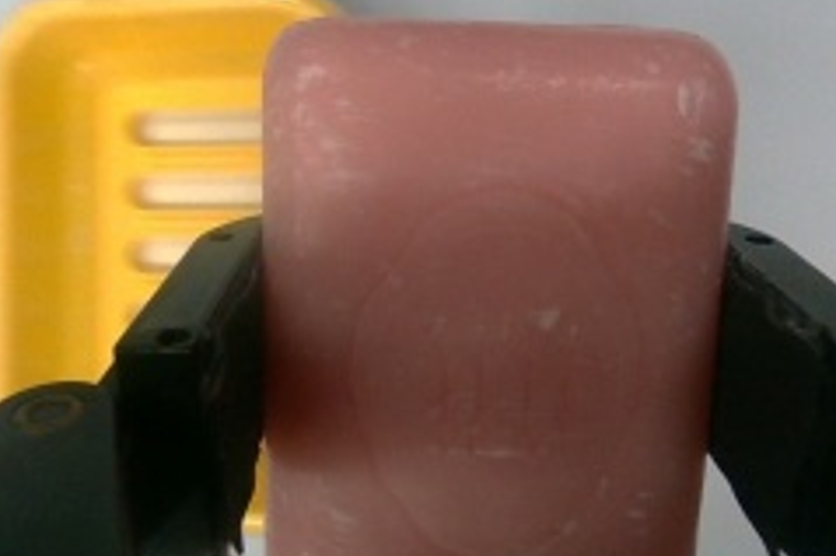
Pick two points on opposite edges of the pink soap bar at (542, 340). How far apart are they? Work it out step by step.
Physical size ≈ 4.4 cm
Endpoints: (271, 340), (711, 340)
Apparent size = 711 - 271 = 440 px
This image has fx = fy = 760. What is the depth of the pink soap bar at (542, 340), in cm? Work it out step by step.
Distance = focal length * physical size / apparent size = 760 * 4.4 / 440 = 7.6 cm
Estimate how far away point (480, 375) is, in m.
0.07
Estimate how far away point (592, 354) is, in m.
0.07
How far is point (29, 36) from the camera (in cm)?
18.7
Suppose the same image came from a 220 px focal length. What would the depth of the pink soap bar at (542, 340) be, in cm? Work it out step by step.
Distance = focal length * physical size / apparent size = 220 * 4.4 / 440 = 2.2 cm
